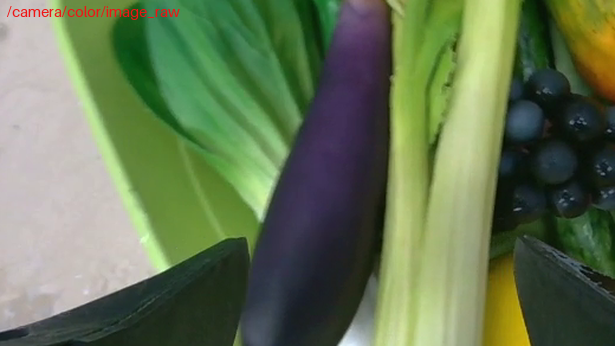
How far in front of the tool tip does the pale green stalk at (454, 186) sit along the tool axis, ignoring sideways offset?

The pale green stalk at (454, 186) is 0.037 metres ahead.

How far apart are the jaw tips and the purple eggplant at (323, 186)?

The purple eggplant at (323, 186) is 0.061 metres away.

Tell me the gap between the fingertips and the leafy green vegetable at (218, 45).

roughly 0.140 metres

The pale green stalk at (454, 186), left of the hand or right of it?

The pale green stalk at (454, 186)? right.

